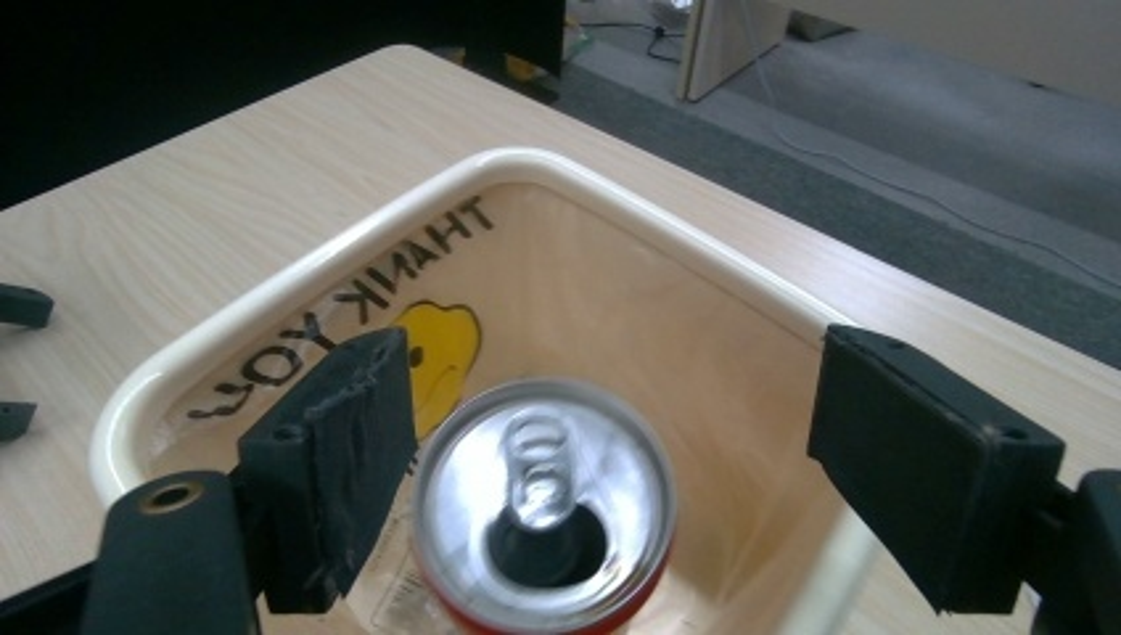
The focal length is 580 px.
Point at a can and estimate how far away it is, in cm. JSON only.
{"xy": [543, 498], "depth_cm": 11.9}
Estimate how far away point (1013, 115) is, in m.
1.667
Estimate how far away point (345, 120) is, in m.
0.483
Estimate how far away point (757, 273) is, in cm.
16.6
